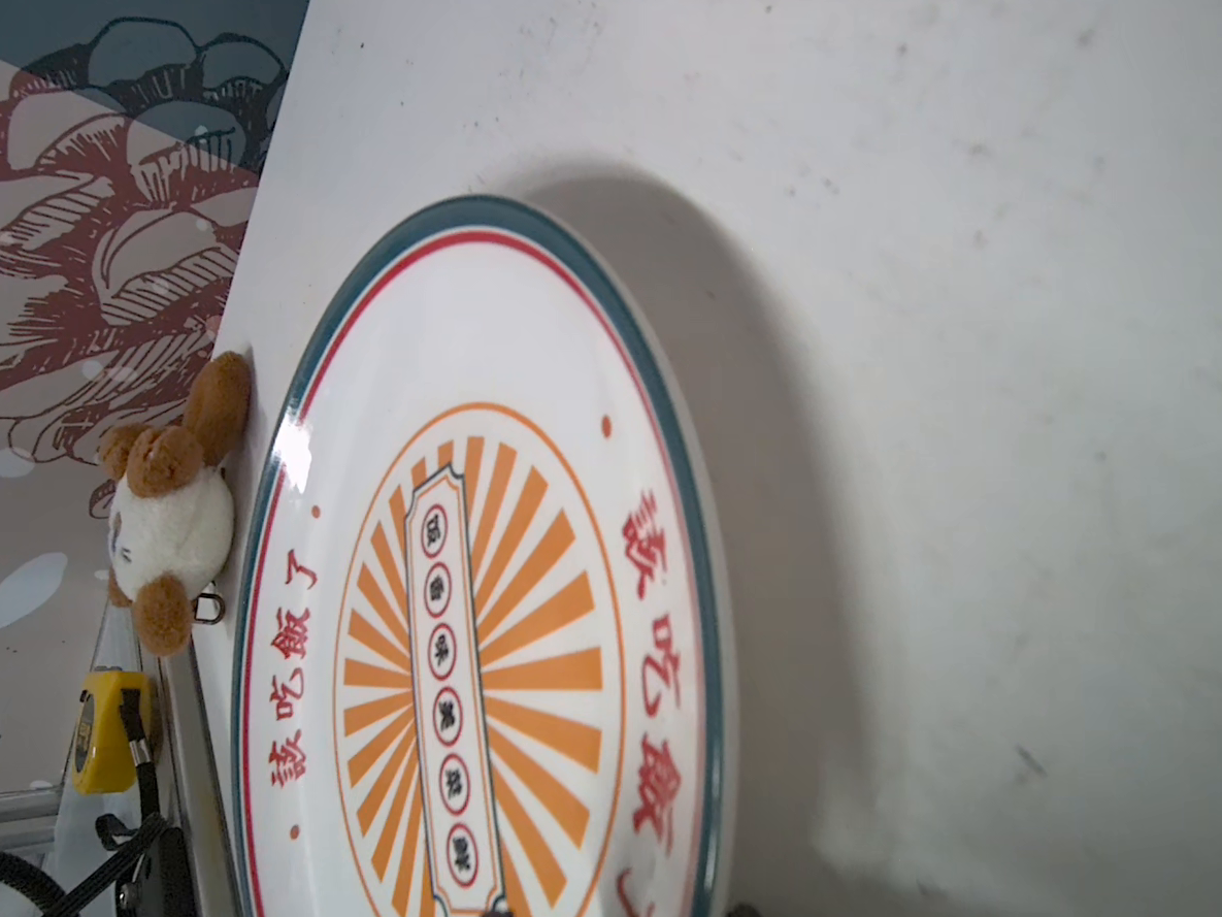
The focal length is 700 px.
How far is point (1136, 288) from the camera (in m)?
0.067
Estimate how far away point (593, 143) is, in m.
0.132
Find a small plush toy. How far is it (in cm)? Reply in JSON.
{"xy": [172, 498], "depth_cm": 25.2}
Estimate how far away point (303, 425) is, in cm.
19.0
